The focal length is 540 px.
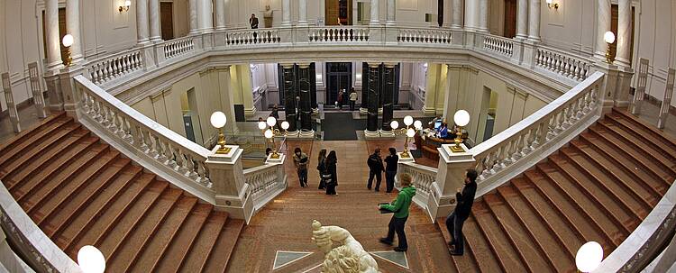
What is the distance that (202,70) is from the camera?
1759cm

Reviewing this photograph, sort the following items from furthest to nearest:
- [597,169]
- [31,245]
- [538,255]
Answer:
[597,169] > [538,255] > [31,245]

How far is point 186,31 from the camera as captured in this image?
21938 mm

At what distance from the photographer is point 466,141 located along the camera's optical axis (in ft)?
61.7

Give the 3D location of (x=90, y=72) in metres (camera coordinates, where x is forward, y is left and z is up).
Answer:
(10.73, 4.95, 1.28)

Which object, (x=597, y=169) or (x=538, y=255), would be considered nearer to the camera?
(x=538, y=255)

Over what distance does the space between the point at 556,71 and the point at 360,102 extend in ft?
43.8

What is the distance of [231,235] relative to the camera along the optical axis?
8.01 m

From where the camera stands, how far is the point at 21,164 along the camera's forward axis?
7.48m

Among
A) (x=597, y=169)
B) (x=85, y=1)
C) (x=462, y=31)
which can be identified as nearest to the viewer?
(x=597, y=169)

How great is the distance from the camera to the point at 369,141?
18.9 meters

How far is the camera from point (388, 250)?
773cm

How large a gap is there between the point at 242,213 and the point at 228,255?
3.70 feet

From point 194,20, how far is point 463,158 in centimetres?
1190

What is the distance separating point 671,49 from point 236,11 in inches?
593

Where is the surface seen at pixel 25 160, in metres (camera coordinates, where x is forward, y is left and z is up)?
(7.59, 4.42, -0.34)

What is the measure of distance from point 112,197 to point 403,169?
6.21 m

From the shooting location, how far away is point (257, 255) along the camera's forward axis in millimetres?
7609

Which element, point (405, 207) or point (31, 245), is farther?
point (405, 207)

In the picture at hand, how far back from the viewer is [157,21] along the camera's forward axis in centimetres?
1449

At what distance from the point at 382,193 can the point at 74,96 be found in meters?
6.20

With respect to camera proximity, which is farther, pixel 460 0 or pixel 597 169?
pixel 460 0

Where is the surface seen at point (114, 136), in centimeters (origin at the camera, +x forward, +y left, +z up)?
(895, 373, 0)
